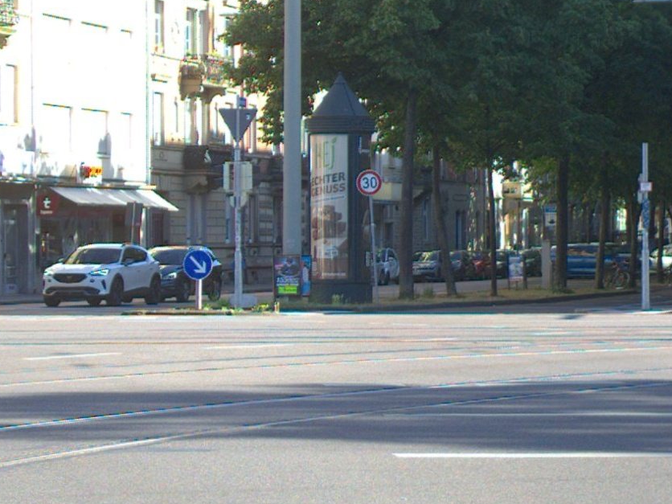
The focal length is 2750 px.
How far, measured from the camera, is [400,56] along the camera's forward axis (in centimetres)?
6776

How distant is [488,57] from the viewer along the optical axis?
72509mm

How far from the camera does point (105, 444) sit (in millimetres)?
17509

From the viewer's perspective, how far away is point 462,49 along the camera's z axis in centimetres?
6856

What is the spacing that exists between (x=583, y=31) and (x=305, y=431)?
168ft

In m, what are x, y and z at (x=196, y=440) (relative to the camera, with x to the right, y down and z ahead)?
(-0.91, 1.22, 17.93)

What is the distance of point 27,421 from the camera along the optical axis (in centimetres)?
1956

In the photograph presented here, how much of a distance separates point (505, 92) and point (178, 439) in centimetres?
5520

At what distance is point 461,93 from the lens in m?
73.5

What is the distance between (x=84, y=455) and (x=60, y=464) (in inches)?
23.3

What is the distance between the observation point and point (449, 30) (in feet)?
231

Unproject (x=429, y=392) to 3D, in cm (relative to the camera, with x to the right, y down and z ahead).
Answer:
(78, 116, 2300)

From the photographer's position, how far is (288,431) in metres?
18.7

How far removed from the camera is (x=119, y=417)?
1977cm

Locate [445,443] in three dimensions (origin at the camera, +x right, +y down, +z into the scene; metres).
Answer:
(0.71, 1.23, 17.79)
